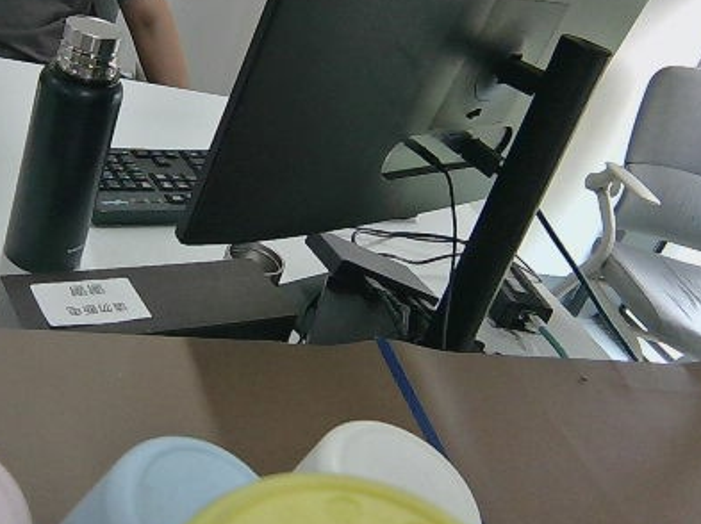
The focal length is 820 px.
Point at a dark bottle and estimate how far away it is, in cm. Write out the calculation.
Location: (79, 84)
Endpoints: (27, 136), (105, 155)
Span in pixels = √((105 - 27)² + (155 - 136)²) = 80 px
Physical span ≈ 6.6 cm
Distance from the camera = focal length × physical span / span in pixels = 820 × 6.6 / 80 = 67.7 cm
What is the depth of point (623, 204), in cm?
200.3
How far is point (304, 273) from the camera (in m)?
0.864
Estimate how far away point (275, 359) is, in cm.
55.7
